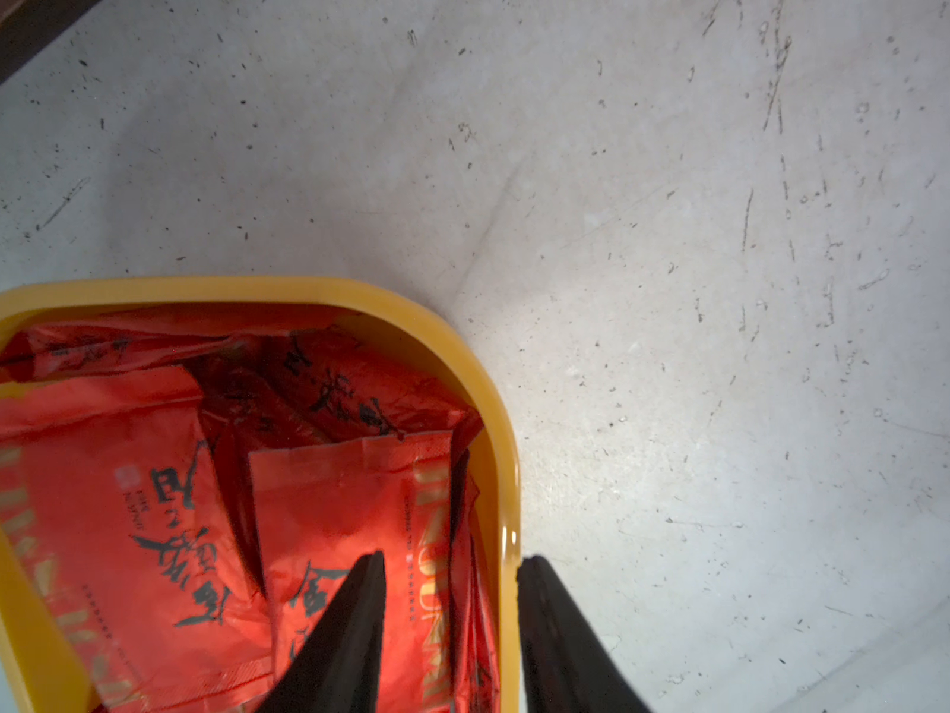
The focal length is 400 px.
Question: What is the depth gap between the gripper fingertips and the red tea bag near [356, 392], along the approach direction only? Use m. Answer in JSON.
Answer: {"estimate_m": 0.050}

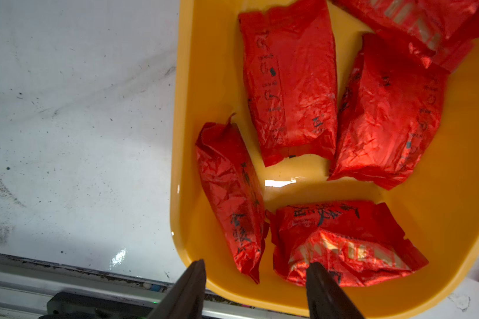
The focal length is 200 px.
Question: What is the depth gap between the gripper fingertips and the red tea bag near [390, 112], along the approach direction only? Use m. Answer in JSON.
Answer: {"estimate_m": 0.061}

